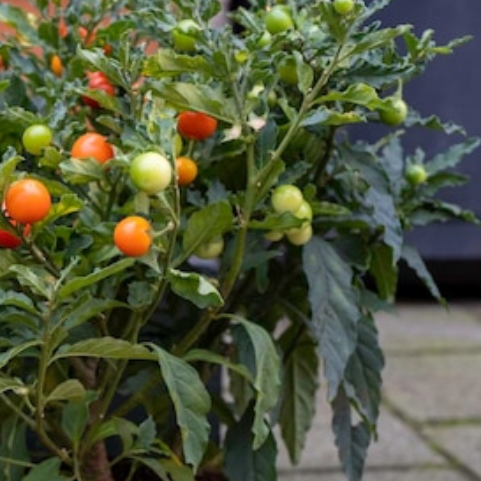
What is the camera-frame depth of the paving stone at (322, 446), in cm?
285.2
